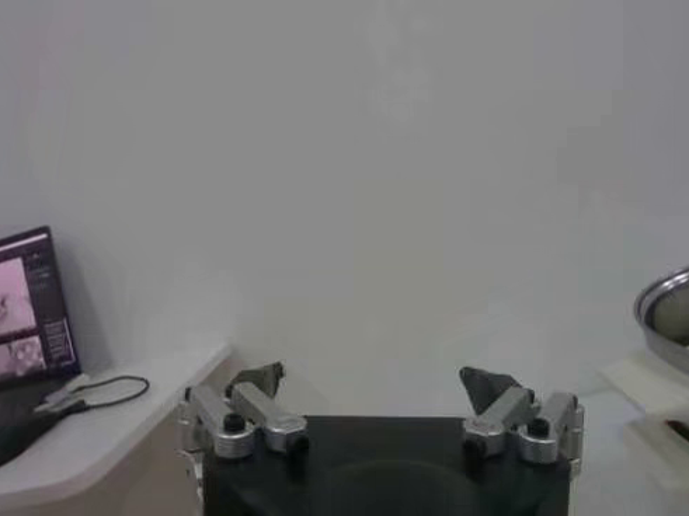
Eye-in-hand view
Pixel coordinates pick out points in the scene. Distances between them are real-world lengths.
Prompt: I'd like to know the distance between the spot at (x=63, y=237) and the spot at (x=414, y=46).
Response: 64.0 centimetres

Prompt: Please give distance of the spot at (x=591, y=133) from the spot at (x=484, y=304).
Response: 27.6 centimetres

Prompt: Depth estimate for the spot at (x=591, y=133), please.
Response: 61.3 centimetres

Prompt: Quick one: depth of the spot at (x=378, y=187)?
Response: 67.7 centimetres

